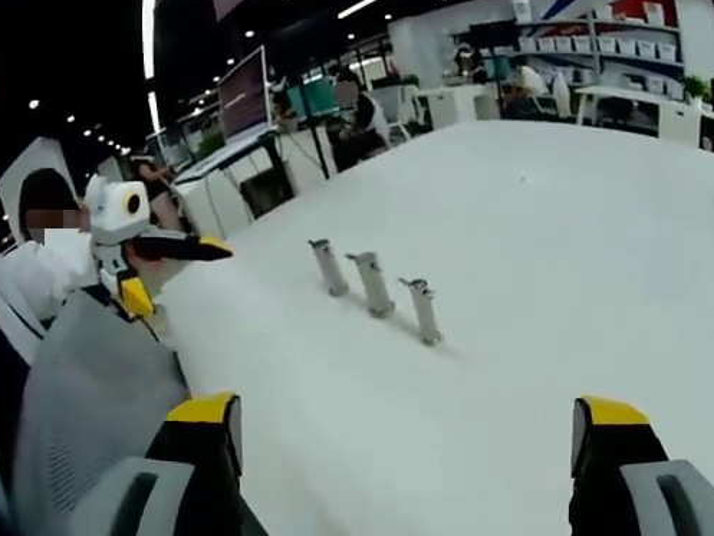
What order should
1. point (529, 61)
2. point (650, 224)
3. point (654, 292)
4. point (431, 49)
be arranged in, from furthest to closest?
point (431, 49) → point (529, 61) → point (650, 224) → point (654, 292)

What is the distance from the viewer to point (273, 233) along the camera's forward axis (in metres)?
0.585

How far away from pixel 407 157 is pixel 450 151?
0.115m

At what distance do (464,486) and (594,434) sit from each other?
0.461ft

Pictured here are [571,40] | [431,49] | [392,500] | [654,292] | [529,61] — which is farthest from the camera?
[431,49]

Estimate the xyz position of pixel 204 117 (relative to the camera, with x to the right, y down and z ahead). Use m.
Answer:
(-2.621, -2.486, 4.233)

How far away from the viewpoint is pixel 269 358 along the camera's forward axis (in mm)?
300

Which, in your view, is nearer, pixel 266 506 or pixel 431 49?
pixel 266 506

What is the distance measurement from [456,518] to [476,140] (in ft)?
2.873

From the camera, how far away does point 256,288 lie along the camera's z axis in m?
0.426

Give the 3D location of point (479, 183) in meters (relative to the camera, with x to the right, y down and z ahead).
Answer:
(0.218, -0.155, 0.508)

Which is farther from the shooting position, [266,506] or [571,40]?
[571,40]

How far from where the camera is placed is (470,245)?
0.359m

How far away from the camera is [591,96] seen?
239.8 centimetres

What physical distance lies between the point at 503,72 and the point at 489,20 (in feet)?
5.993

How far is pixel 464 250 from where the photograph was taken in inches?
13.84

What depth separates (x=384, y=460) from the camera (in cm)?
18.0

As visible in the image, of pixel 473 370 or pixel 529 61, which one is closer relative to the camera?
pixel 473 370

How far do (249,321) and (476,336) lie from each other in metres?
0.267

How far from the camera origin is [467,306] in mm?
275

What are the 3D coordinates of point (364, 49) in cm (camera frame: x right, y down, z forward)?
(1.1, -405.5, 465.5)

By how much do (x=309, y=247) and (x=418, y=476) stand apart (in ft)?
1.230

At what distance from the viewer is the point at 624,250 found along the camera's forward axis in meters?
0.254
